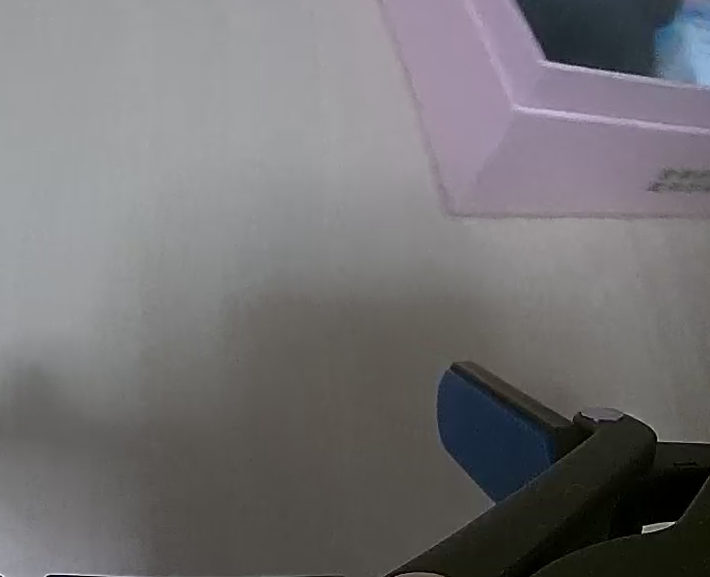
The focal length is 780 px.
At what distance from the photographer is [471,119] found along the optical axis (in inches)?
9.53

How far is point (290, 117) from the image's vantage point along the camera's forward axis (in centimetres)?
26.2

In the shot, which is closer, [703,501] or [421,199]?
[703,501]

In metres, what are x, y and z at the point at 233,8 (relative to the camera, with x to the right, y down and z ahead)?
(-0.045, -0.108, 0.284)

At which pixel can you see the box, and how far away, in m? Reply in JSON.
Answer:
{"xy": [636, 160], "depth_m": 0.251}

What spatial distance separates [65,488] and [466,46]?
0.583ft

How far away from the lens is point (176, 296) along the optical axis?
8.51 inches

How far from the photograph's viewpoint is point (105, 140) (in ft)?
0.771

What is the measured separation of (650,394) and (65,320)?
0.186 meters

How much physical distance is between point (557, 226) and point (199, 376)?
0.139 m

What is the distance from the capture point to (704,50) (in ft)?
0.934

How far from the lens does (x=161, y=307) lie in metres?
0.213

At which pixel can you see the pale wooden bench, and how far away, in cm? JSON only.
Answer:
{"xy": [86, 139], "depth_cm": 23.4}

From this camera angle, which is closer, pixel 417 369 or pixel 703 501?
pixel 703 501

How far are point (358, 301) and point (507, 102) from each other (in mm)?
73

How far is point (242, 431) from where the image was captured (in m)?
0.202

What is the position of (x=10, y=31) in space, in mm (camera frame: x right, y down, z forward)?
(-121, -91, 247)

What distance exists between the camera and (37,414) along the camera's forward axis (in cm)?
18.6

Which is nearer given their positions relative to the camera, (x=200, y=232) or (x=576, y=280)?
(x=200, y=232)
